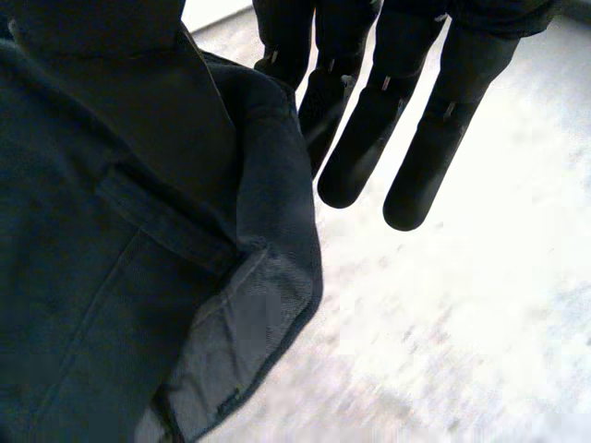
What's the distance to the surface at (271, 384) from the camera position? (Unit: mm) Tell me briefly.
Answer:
482 mm, roughly.
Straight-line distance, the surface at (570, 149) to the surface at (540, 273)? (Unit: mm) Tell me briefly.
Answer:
Straight line: 368 mm.
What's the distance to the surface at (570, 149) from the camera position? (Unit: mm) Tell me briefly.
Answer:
That's 804 mm.
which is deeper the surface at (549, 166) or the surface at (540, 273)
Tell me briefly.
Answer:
The more distant is the surface at (549, 166).
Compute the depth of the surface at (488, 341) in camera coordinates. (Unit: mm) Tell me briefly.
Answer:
Somewhere near 548 mm.
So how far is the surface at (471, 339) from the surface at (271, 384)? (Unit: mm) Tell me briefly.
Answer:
I get 308 mm.
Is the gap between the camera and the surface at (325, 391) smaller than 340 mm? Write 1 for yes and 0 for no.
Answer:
0
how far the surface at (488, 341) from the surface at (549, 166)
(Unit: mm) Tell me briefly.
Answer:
About 447 mm apart.
